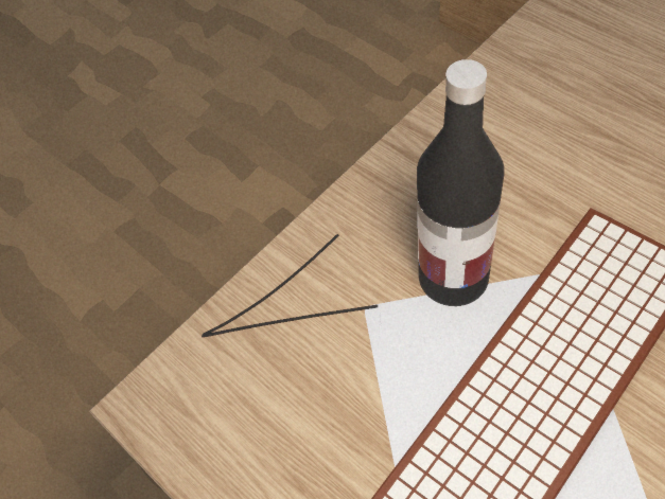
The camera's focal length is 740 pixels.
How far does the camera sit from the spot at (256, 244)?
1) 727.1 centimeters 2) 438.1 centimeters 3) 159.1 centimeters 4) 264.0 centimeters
3
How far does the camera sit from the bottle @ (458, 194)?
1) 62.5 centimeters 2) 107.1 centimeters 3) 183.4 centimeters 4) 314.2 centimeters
1
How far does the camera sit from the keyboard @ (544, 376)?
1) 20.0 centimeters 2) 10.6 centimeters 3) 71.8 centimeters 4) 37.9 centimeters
3
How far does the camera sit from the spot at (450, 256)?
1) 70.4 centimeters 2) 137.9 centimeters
1
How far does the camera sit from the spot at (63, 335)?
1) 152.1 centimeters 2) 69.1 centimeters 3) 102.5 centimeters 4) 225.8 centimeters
1
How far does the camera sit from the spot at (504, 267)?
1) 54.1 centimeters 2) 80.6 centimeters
2
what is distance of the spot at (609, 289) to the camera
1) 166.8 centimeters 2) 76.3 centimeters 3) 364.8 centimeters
2
